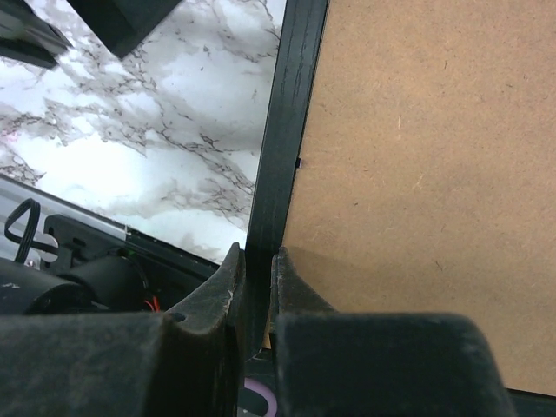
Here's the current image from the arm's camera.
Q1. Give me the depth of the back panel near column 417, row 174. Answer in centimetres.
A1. 14.1 cm

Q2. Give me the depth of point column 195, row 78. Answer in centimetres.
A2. 27.3 cm

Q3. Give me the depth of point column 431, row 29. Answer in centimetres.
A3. 12.4 cm

